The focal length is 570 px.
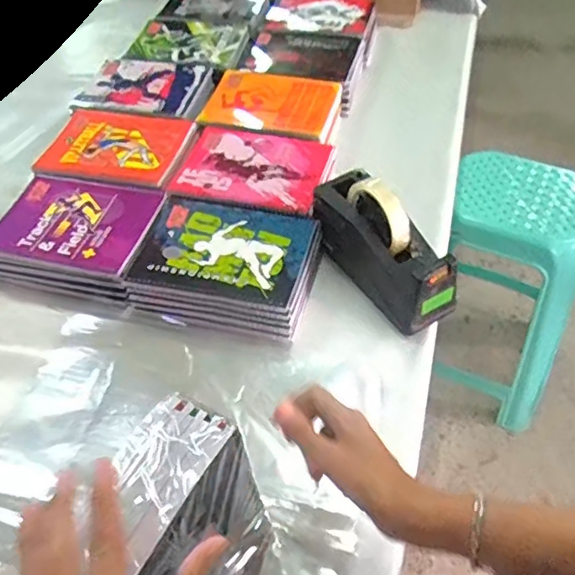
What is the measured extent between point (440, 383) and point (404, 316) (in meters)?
0.866

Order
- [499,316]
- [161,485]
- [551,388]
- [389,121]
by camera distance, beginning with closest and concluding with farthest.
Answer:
1. [161,485]
2. [389,121]
3. [551,388]
4. [499,316]

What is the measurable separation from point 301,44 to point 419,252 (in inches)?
20.17

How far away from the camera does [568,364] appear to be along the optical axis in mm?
1402

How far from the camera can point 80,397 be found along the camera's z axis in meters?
0.609

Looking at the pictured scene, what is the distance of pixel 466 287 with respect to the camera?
1.598 meters

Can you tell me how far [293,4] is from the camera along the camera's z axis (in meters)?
1.051

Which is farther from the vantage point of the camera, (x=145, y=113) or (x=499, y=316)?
(x=499, y=316)

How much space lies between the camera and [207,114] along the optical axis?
2.752ft

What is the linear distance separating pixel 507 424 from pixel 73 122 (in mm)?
1124

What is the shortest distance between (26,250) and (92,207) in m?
0.097

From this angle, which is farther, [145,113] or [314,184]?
[145,113]

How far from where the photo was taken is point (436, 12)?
3.546 feet

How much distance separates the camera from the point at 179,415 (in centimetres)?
38.7

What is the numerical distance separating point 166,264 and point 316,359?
206 millimetres

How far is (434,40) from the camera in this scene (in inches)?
41.17

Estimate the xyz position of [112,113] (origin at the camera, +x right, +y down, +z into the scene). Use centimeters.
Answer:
(-26.3, -26.0, 84.8)

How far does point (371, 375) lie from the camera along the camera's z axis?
0.623 meters

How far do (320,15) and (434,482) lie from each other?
1028 millimetres

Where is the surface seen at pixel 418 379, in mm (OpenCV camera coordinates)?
(144, 101, 622)

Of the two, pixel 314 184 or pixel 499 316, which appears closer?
pixel 314 184

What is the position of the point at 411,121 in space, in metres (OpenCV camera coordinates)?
(0.192, -0.256, 0.874)

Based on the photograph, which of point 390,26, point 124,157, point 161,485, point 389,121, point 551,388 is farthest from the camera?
point 551,388
